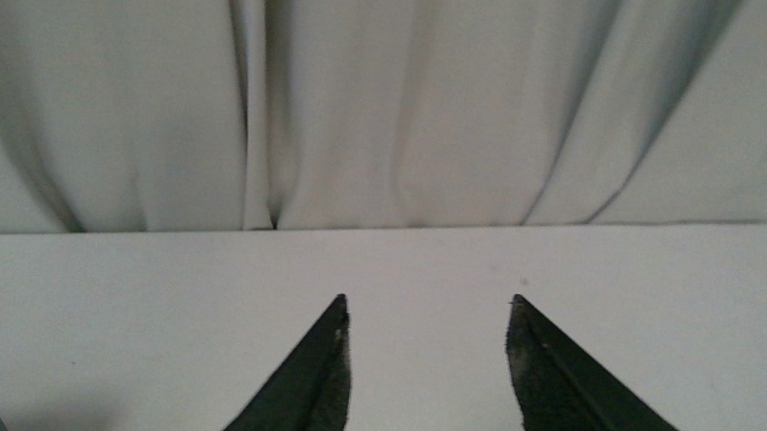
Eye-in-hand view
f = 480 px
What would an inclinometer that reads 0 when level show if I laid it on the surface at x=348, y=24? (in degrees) 79°
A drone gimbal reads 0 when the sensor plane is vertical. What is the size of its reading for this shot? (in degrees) 33°
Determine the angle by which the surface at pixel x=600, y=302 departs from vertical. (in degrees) 90°
